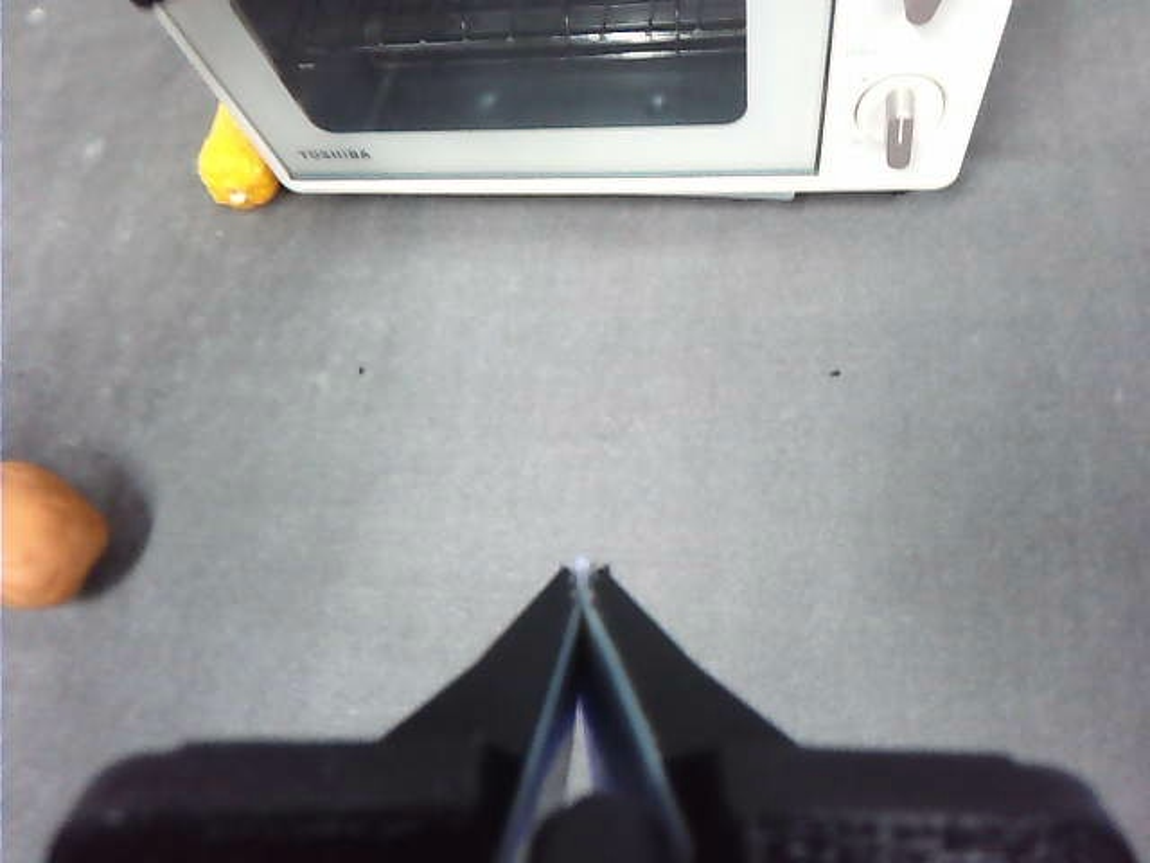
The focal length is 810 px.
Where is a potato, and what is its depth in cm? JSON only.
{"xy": [38, 533], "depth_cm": 37.6}
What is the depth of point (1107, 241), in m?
0.40
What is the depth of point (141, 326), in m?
0.48
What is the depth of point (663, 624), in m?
0.35
